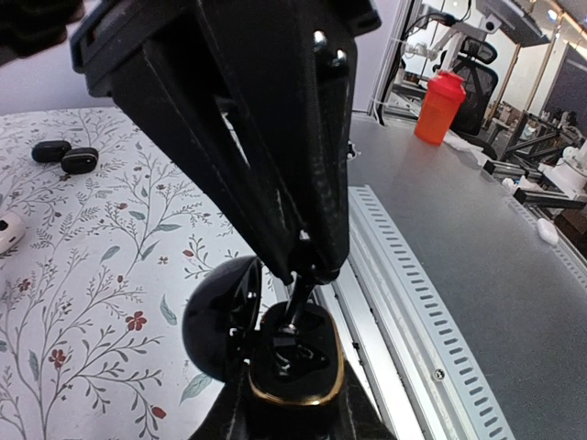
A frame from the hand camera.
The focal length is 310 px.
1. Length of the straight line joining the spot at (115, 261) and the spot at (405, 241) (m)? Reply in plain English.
Between the spot at (115, 261) and the spot at (405, 241), the distance is 0.320 meters.
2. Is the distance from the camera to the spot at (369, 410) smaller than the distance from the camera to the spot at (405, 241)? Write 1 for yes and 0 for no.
1
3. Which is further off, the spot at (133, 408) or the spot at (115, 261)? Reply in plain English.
Between the spot at (115, 261) and the spot at (133, 408), the one that lies farther from the camera is the spot at (115, 261).
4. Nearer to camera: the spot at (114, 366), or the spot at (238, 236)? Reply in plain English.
Of the spot at (114, 366) and the spot at (238, 236), nearest the camera position is the spot at (114, 366).
